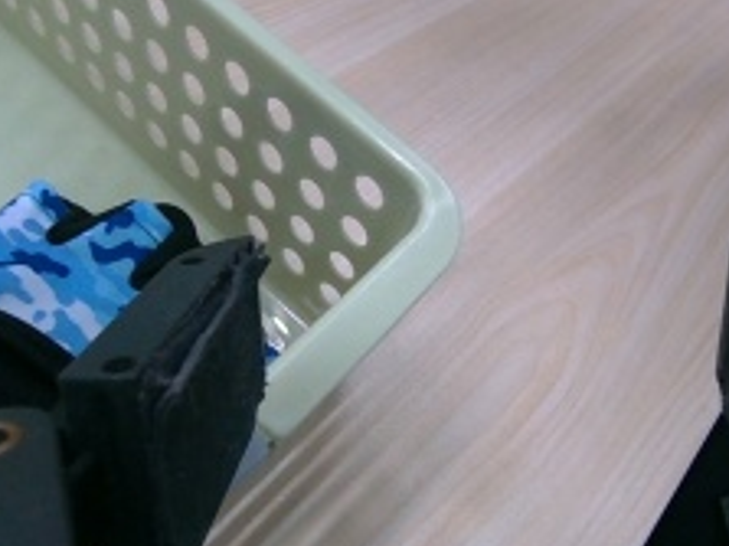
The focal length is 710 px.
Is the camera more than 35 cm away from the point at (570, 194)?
No
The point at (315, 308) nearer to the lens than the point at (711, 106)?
Yes
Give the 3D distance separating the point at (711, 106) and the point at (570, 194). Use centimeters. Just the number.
10.9
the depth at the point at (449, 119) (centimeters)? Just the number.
28.4
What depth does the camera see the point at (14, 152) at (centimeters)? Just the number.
23.4
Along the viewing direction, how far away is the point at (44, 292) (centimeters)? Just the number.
18.4
